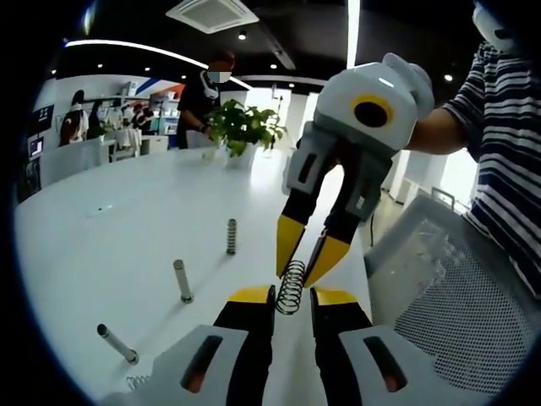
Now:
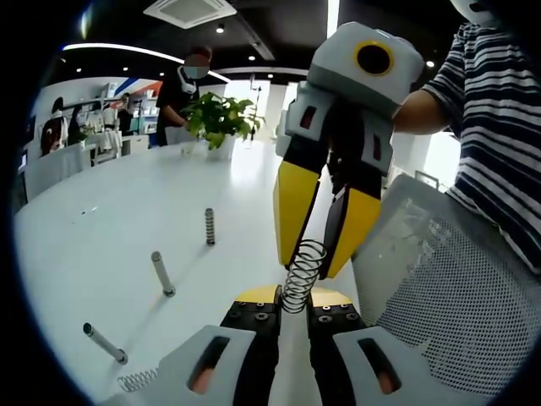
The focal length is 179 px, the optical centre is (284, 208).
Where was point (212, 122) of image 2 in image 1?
[234, 129]
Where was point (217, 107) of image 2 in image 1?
[240, 115]
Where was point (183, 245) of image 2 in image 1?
[202, 252]
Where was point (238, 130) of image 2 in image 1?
[260, 139]
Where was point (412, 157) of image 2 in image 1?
[429, 173]
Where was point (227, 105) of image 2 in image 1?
[250, 113]
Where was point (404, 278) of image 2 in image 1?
[416, 298]
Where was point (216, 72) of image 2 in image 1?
[238, 78]
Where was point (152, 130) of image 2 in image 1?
[172, 132]
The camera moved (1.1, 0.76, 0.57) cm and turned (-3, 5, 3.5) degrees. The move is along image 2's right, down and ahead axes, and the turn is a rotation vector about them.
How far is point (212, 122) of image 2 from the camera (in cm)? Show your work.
Match in image 1: (234, 129)
Lens distortion: too large to triangulate
Estimated depth ≈ 68.3 cm
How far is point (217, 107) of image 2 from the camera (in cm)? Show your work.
Match in image 1: (240, 115)
Lens distortion: too large to triangulate
Estimated depth ≈ 66.0 cm
